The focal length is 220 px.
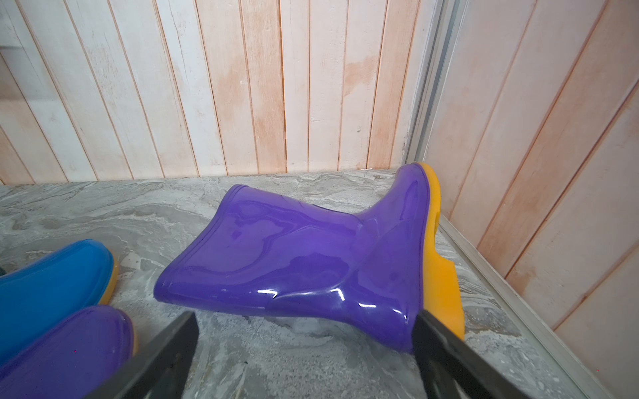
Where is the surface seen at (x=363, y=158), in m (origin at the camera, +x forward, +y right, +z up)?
(0.503, 0.127, 0.081)

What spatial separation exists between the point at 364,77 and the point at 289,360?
43.9 cm

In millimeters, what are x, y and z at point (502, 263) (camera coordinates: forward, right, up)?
(310, 273, -87)

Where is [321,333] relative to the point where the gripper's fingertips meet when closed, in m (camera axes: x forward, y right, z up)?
(0.113, 0.013, -0.068)

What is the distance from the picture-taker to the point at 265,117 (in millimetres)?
458

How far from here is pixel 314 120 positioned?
0.464 metres

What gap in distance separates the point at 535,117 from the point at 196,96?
0.525 metres

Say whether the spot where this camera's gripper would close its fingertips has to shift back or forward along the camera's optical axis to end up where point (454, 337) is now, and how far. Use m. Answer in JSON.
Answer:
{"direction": "back", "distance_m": 0.021}

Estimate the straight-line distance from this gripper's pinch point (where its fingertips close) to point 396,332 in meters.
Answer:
0.111

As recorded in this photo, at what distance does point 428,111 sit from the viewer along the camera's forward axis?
1.410 feet

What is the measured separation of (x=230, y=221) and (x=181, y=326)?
20.3 cm

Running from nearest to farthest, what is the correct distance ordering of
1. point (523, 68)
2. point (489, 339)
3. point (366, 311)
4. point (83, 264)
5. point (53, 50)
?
1. point (366, 311)
2. point (489, 339)
3. point (83, 264)
4. point (523, 68)
5. point (53, 50)

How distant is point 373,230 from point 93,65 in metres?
0.554

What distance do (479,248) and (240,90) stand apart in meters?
0.488

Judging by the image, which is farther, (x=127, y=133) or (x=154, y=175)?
(x=154, y=175)

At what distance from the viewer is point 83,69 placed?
0.408m

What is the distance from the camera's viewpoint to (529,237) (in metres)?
0.276

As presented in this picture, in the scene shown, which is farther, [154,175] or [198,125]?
[154,175]

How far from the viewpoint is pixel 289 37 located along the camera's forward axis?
39.9 centimetres

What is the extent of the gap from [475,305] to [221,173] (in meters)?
0.485

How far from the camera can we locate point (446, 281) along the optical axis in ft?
0.598

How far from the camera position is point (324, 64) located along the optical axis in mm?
419

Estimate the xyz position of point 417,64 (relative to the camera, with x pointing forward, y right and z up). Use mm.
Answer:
(423, 210, 235)

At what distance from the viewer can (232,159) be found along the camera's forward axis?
0.494 metres

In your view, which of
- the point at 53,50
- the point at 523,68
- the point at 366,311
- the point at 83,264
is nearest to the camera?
the point at 366,311

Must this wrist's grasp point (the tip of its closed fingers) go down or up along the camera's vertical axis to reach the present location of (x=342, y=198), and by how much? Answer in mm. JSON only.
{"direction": "up", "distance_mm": 48}

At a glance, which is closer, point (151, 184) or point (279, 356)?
point (279, 356)
